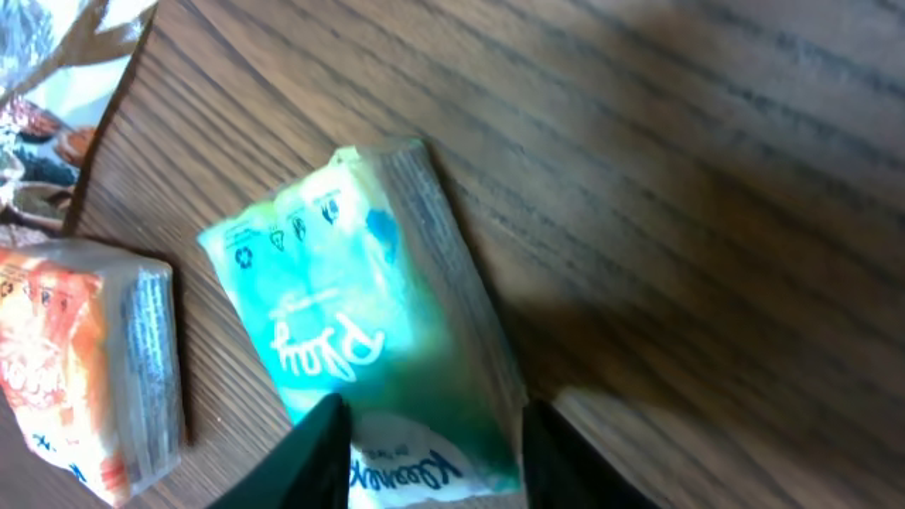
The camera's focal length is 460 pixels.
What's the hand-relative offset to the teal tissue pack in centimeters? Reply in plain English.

1.7 cm left, 2.6 cm up and 0.1 cm forward to reach the teal tissue pack.

